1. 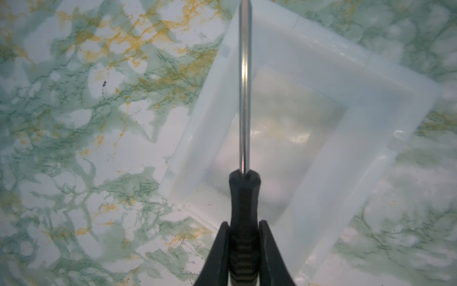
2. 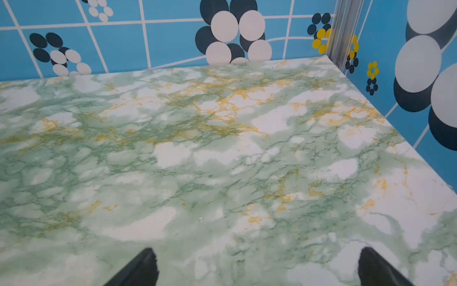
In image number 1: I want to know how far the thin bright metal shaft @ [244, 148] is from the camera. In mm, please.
73
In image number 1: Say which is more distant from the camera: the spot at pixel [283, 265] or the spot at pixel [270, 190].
spot at pixel [270, 190]
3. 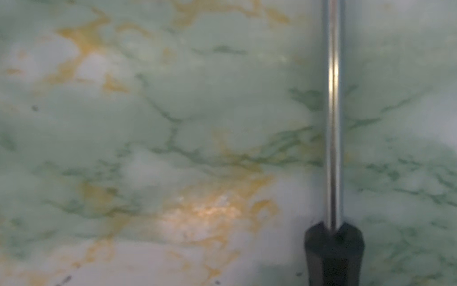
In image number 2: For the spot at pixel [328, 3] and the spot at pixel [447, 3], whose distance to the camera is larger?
spot at pixel [328, 3]
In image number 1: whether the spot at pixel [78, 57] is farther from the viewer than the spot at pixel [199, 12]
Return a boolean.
True
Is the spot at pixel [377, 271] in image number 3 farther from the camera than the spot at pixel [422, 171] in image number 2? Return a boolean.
False
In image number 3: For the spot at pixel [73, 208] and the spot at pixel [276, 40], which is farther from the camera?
spot at pixel [73, 208]
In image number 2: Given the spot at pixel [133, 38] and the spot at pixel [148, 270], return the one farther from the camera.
spot at pixel [133, 38]
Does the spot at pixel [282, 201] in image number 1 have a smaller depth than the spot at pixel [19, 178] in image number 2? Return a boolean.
True
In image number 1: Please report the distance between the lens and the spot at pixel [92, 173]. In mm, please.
231
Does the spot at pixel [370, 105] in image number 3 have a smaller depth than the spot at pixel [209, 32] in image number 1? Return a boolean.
True
